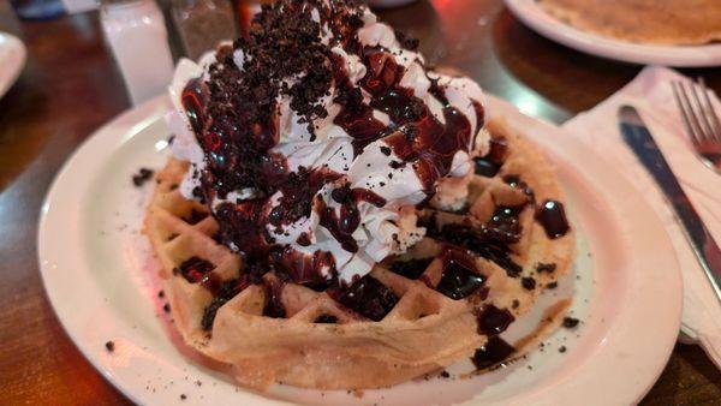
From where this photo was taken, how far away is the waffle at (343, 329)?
That's 36.8 cm.
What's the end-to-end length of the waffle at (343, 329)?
Somewhere around 17.5 cm.
